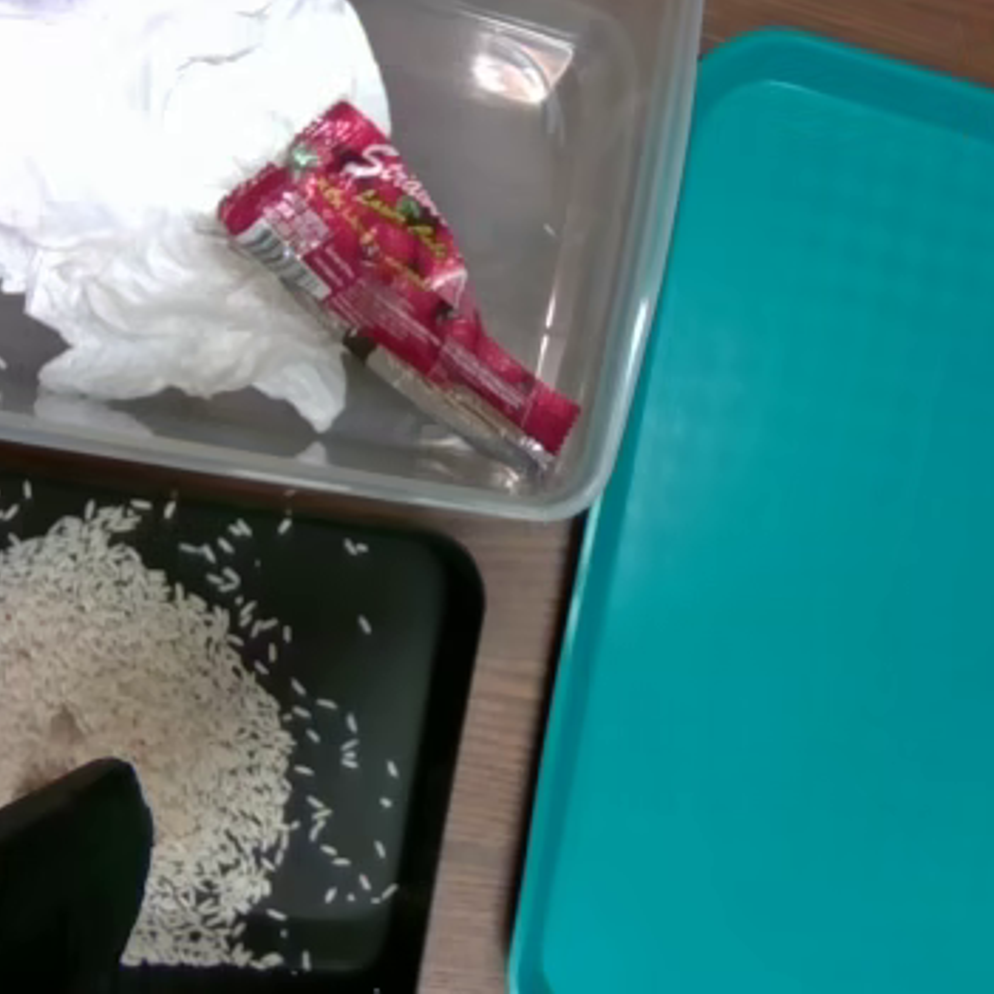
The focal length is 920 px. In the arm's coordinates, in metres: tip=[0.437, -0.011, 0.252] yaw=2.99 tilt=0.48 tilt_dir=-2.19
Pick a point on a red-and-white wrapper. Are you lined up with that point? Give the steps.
Red-and-white wrapper: at (335, 216)
Where the gripper would land: (432, 553)
Error right in the picture ≈ -0.033 m
Error up in the picture ≈ 0.112 m
Picture right, in the arm's axes = (cos(yaw), sin(yaw)) = (cos(2.99), sin(2.99)) = (-0.989, 0.151)
Picture up, in the arm's axes = (-sin(yaw), cos(yaw)) = (-0.151, -0.989)
Move = error right × picture right + error up × picture up = -0.033 × (-0.989, 0.151) + 0.112 × (-0.151, -0.989) = (0.016, -0.116) m
Target = tip + move = (0.437, -0.011) + (0.016, -0.116) = (0.453, -0.127) m
Length of the move = √(0.016² + (-0.116)²) = 0.117 m
Lined up (within 0.02 m)? 0.117 ≥ 0.02, so no
